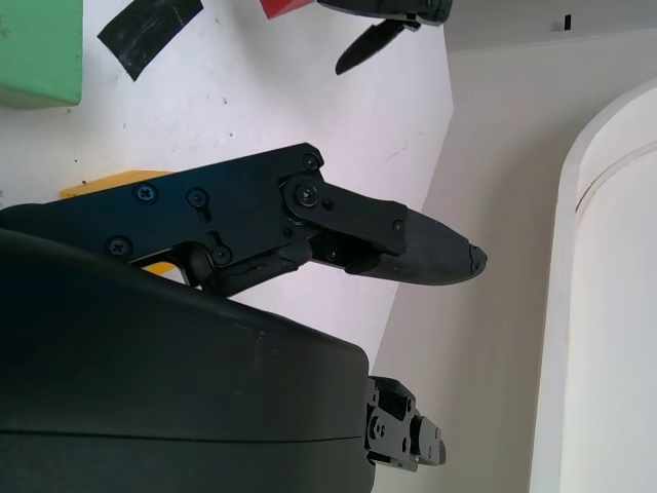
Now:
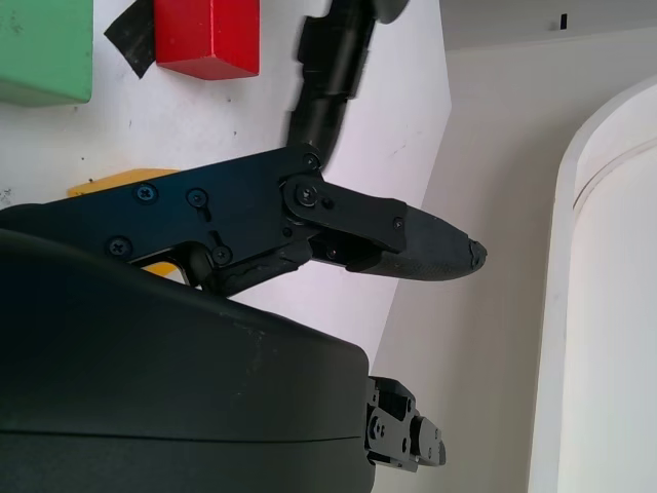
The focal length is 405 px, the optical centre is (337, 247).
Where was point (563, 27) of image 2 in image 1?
[566, 27]
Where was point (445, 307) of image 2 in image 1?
[445, 309]
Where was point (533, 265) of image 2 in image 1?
[534, 267]
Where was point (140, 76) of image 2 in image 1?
[134, 78]
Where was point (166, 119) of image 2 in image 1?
[161, 121]
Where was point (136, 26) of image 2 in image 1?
[130, 28]
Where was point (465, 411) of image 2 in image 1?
[465, 414]
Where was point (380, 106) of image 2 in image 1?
[380, 107]
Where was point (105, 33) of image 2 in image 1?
[98, 36]
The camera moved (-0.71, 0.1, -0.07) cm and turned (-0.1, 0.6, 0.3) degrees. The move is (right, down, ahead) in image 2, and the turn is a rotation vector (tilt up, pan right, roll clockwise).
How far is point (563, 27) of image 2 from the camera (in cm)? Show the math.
Match in image 1: (566, 27)
Lens distortion: small
Without the rotation = (566, 27) rotated by (0.1, -0.6, -0.3) degrees = (560, 26)
Disparity in x = 560 - 563 = -3 px, too small to triangulate
Estimated depth: about 100.3 cm
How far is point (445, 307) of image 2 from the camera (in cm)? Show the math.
Match in image 1: (445, 309)
Lens distortion: small
Without the rotation = (445, 309) rotated by (0.1, -0.6, -0.3) degrees = (441, 308)
Disparity in x = 441 - 445 = -4 px, too small to triangulate
Estimated depth: about 69.5 cm
